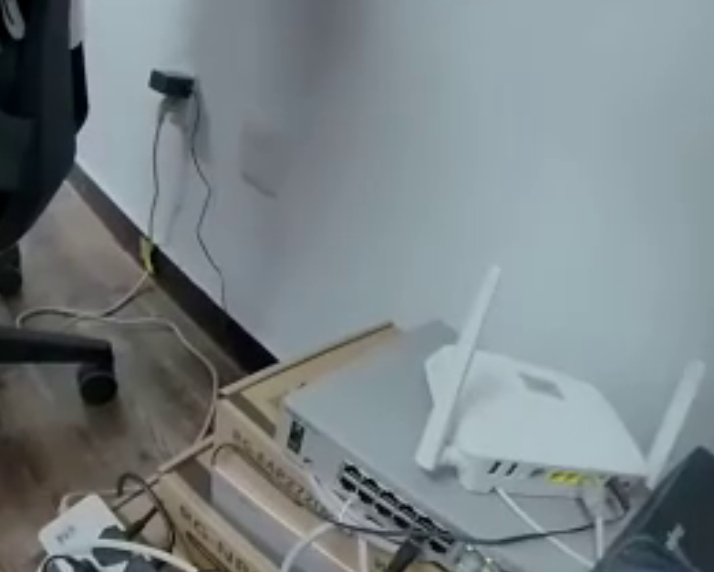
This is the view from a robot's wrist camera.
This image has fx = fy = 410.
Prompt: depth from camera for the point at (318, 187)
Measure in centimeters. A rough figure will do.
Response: Around 60 centimeters.

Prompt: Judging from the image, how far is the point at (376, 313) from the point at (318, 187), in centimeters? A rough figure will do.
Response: Around 18 centimeters.

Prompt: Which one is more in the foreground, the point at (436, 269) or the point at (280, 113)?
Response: The point at (436, 269).

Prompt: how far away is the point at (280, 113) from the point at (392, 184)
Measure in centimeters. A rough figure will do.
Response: Around 22 centimeters.

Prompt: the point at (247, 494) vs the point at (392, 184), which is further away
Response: The point at (392, 184).

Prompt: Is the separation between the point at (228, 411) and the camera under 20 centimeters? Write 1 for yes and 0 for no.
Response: 0

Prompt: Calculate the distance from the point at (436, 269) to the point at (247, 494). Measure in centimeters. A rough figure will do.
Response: Around 31 centimeters.

